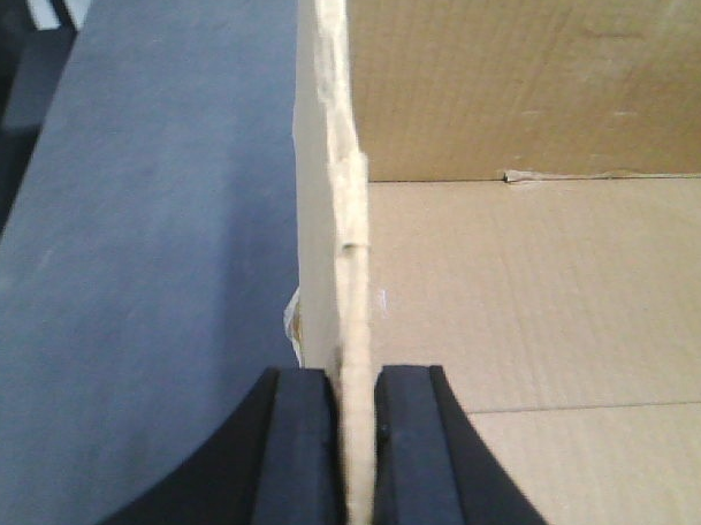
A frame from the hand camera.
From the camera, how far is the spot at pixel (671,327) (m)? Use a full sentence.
The spot at pixel (671,327) sits 0.326m from the camera.

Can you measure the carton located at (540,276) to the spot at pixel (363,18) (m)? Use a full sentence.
The carton located at (540,276) and the spot at pixel (363,18) are 0.178m apart.

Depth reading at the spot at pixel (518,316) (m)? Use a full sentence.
Seen from the camera, the spot at pixel (518,316) lies at a depth of 0.320m.

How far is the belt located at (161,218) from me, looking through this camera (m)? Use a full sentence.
The depth of the belt located at (161,218) is 0.536m.

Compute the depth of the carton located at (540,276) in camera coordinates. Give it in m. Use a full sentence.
The carton located at (540,276) lies at roughly 0.333m from the camera.

